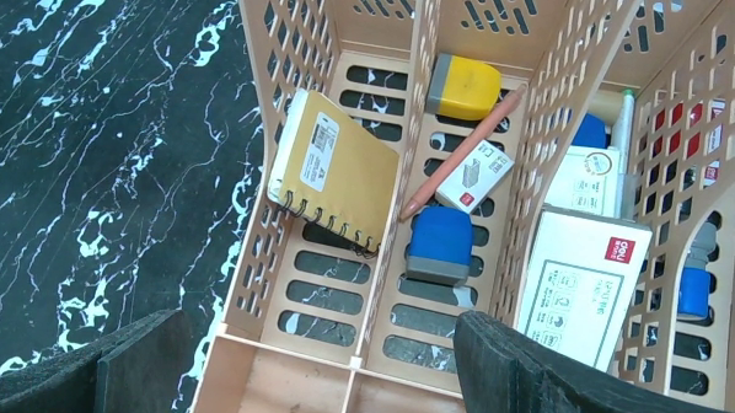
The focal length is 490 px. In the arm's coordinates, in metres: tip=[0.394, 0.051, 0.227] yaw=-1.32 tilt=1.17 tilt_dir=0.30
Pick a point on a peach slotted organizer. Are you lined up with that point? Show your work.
Peach slotted organizer: at (330, 376)
Spot straight below the gripper: (348, 358)
Offset right in the image ≈ -0.020 m
Offset up in the image ≈ -0.004 m
Image right, in the arm's axes = (cos(yaw), sin(yaw)) = (cos(-1.32), sin(-1.32)) = (0.248, -0.969)
Image up, in the arm's axes = (-sin(yaw), cos(yaw)) = (0.969, 0.248)
Move = offset right × image right + offset up × image up = -0.020 × (0.248, -0.969) + (-0.004) × (0.969, 0.248) = (-0.009, 0.018) m
Target = tip + move = (0.394, 0.051) + (-0.009, 0.018) = (0.385, 0.069) m
Length of the move = √((-0.009)² + 0.018²) = 0.02012 m
Lined up (within 0.02 m)? 0.02012 ≥ 0.02, so no
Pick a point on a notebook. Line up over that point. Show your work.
Notebook: at (334, 173)
Spot straight below the gripper: (348, 358)
Offset right in the image ≈ -0.010 m
Offset up in the image ≈ 0.123 m
Image right, in the arm's axes = (cos(yaw), sin(yaw)) = (cos(-1.32), sin(-1.32)) = (0.248, -0.969)
Image up, in the arm's axes = (-sin(yaw), cos(yaw)) = (0.969, 0.248)
Move = offset right × image right + offset up × image up = -0.010 × (0.248, -0.969) + 0.123 × (0.969, 0.248) = (0.117, 0.040) m
Target = tip + move = (0.394, 0.051) + (0.117, 0.040) = (0.511, 0.091) m
Length of the move = √(0.117² + 0.040²) = 0.124 m
Lined up before moving (within 0.02 m)? 0.124 ≥ 0.02, so no
